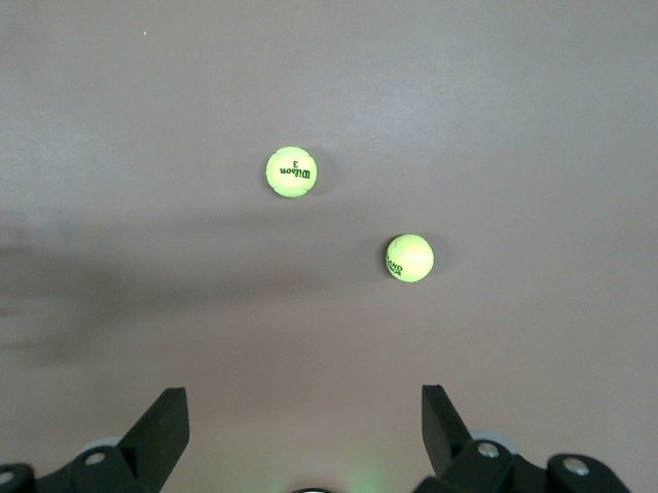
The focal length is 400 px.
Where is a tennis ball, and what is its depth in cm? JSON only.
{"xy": [291, 172], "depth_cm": 51.8}
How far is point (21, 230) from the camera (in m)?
0.602
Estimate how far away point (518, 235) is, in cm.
60.2
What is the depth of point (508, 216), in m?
0.595
